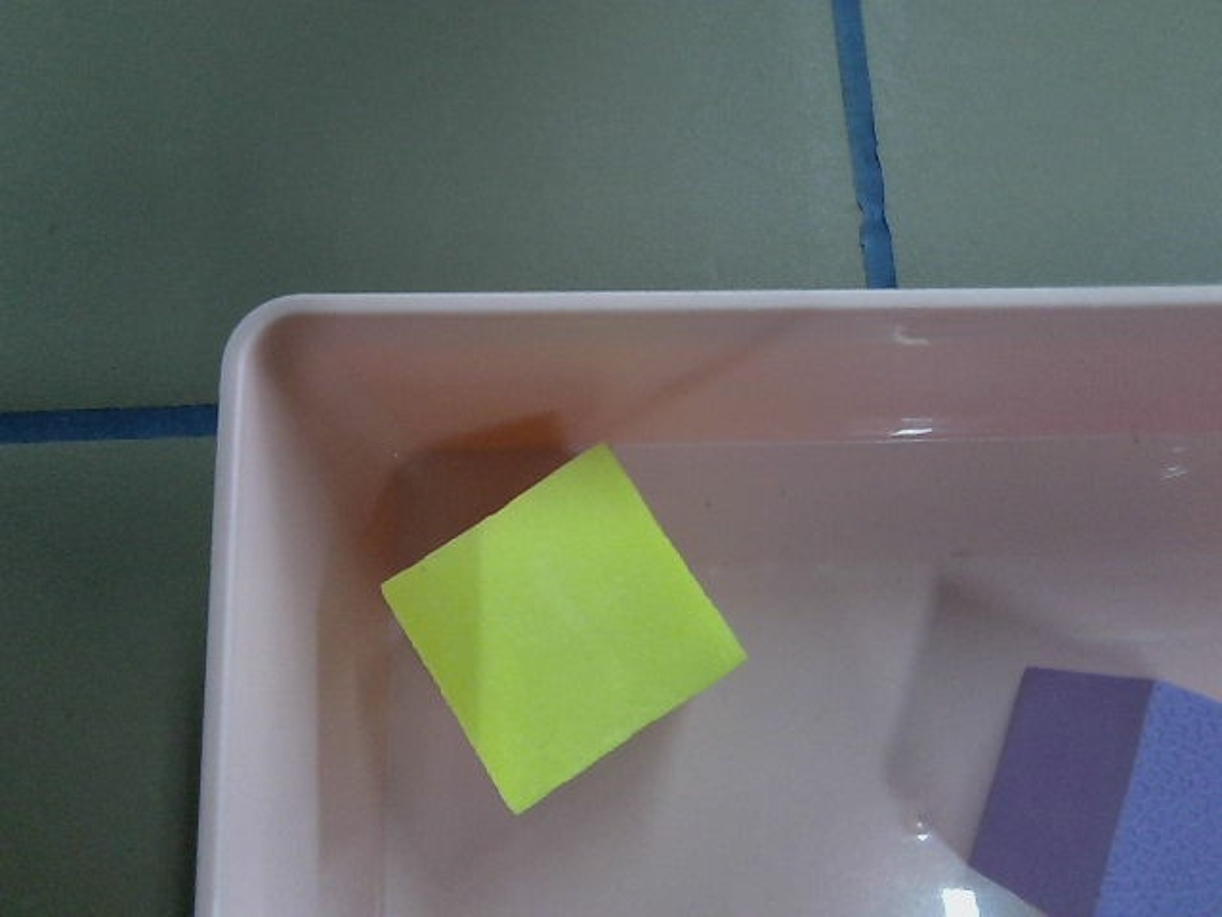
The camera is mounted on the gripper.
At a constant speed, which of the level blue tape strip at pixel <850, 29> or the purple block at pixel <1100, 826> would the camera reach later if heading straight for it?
the level blue tape strip

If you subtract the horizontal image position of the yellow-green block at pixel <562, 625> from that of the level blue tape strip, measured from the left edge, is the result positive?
yes

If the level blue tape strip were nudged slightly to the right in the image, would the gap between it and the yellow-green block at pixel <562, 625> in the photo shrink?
no

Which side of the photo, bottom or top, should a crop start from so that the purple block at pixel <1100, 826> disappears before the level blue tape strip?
bottom

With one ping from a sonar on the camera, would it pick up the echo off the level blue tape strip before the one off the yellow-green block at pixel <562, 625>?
no

